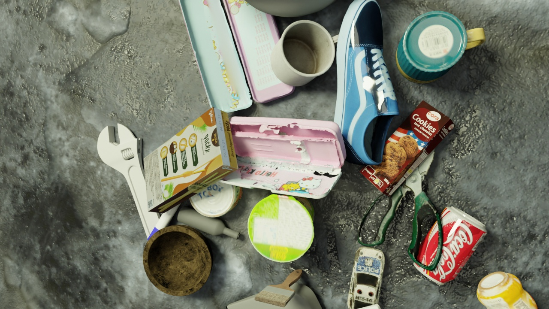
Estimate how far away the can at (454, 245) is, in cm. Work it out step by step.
Opposite edges: (469, 214), (426, 277)
True size ≈ 11.2 cm
Size in pixels = sqrt((469 - 426)^2 + (277 - 214)^2) = 76 px
Focal length ≈ 390 px
Depth = focal length * true size / size in pixels = 390 * 11.2 / 76 = 57.5 cm
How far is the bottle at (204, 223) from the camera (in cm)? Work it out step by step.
Opposite edges: (178, 212), (239, 236)
True size ≈ 11.5 cm
Size in pixels = sqrt((239 - 178)^2 + (236 - 212)^2) = 66 px
Depth = focal length * true size / size in pixels = 390 * 11.5 / 66 = 68.0 cm
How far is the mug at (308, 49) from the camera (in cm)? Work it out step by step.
Opposite edges: (321, 25), (285, 83)
True size ≈ 10.5 cm
Size in pixels = sqrt((321 - 285)^2 + (83 - 25)^2) = 68 px
Depth = focal length * true size / size in pixels = 390 * 10.5 / 68 = 60.2 cm
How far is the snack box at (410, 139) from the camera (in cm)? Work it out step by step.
Opposite edges: (441, 112), (373, 185)
True size ≈ 15.0 cm
Size in pixels = sqrt((441 - 373)^2 + (185 - 112)^2) = 100 px
Depth = focal length * true size / size in pixels = 390 * 15.0 / 100 = 58.5 cm
